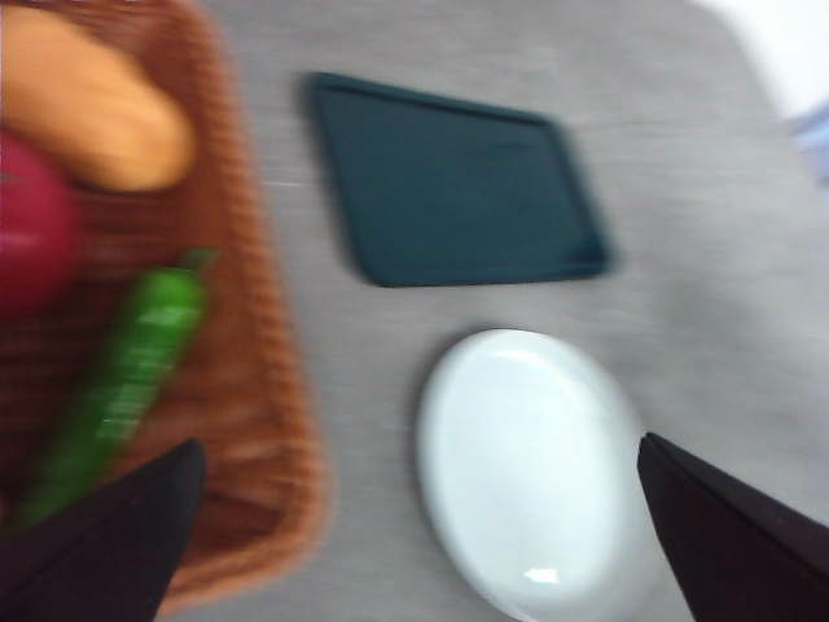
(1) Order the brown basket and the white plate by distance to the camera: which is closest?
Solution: the brown basket
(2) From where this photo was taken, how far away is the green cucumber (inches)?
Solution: about 10.6 in
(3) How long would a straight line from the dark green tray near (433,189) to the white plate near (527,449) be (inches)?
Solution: about 8.0 in
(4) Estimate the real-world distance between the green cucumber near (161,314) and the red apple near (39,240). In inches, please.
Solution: about 2.2 in
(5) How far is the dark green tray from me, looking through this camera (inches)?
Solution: about 17.7 in
